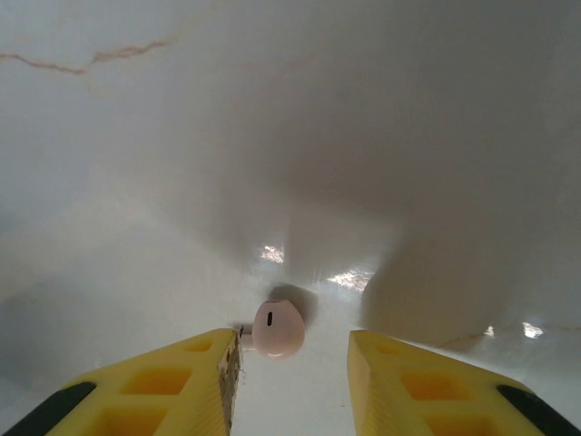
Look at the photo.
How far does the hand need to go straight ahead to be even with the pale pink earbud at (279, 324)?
0.6cm.
